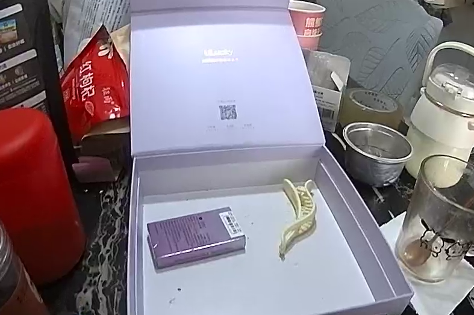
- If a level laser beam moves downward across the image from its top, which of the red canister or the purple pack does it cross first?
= the red canister
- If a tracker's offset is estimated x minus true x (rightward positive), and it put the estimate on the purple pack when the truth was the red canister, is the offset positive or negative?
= positive
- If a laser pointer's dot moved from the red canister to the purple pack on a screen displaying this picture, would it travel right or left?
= right
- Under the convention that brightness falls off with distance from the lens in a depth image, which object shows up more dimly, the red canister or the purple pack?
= the purple pack
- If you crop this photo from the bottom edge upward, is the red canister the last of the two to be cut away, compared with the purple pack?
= yes
